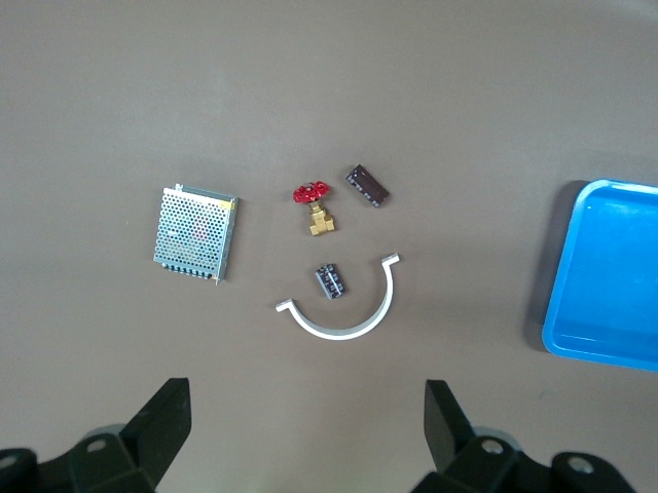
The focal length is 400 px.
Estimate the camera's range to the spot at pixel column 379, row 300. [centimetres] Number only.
61.5
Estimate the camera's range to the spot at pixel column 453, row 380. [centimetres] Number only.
63.2
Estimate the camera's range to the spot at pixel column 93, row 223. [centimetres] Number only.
61.2
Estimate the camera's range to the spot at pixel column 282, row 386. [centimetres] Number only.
64.3
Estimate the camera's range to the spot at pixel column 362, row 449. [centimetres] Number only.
65.5
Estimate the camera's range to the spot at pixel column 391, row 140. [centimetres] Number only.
57.7
